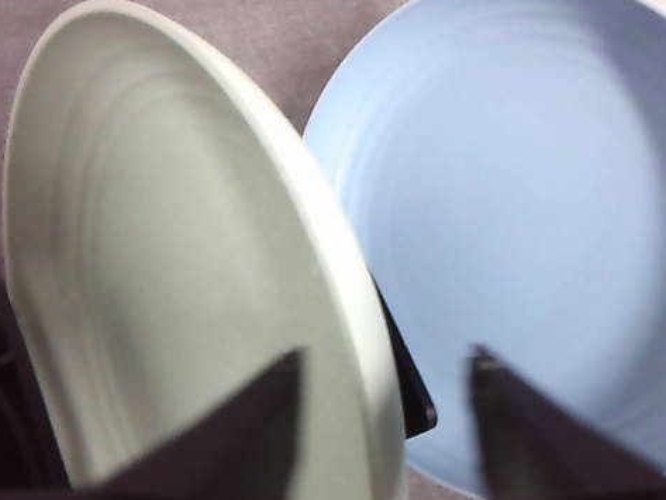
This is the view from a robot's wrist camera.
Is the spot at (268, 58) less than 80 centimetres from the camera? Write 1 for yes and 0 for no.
1

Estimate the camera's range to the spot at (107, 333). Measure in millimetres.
About 231 millimetres.

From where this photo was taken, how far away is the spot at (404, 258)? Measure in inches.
About 11.0 inches.

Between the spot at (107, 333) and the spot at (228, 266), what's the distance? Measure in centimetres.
About 7.7 centimetres.

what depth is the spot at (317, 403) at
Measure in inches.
About 5.4 inches.

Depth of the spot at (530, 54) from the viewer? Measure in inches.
About 9.2 inches.

